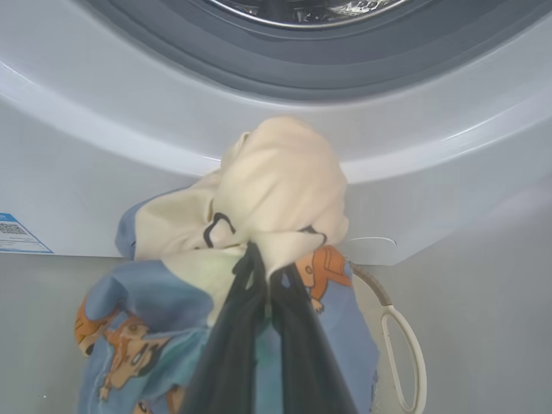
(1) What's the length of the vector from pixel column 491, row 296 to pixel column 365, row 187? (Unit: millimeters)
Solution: 447 millimeters.
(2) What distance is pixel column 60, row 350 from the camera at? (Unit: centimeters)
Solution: 31.9 centimeters.
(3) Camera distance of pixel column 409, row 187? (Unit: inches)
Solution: 10.6 inches.
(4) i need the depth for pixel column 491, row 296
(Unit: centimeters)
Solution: 51.7 centimeters.
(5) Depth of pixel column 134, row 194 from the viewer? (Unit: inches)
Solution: 9.4 inches.
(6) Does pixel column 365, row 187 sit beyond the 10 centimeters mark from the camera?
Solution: Yes.
